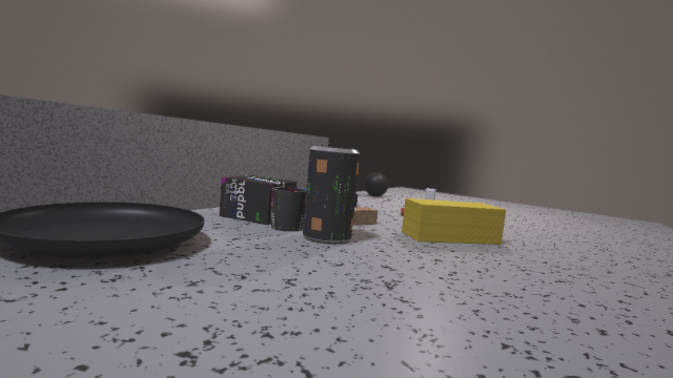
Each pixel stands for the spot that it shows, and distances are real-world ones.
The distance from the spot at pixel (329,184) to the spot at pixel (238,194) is 18 centimetres.
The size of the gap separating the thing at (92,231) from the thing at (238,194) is 10 centimetres.
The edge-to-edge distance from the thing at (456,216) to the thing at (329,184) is 10 centimetres.
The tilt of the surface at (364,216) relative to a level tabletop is 90°.
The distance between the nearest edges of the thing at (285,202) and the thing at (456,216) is 16 centimetres.
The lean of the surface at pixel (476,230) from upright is 0°.
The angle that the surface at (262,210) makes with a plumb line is 0°.
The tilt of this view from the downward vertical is 84°.
